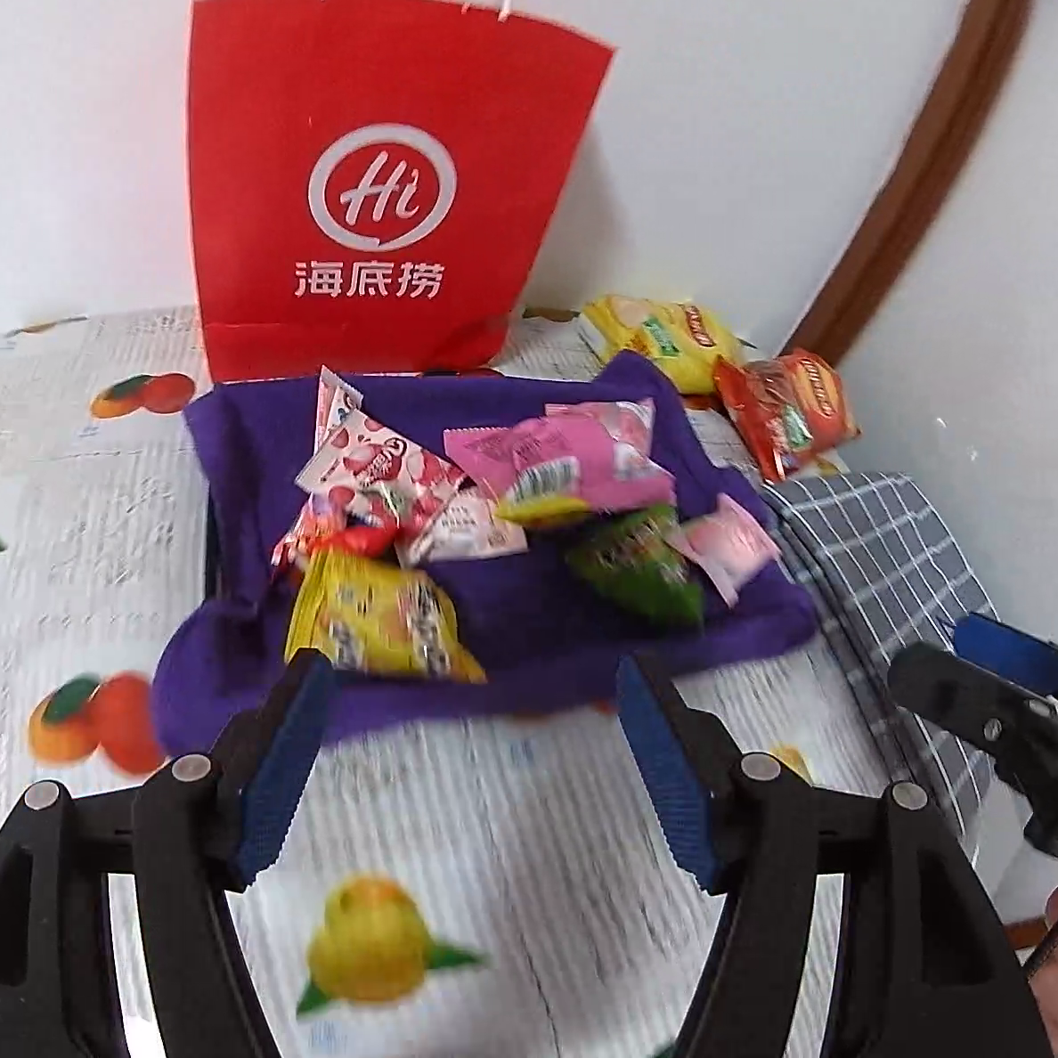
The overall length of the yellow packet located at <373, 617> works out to 7.4 centimeters.
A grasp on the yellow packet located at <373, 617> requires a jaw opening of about 4.7 centimeters.
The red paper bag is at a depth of 24.4 centimeters.
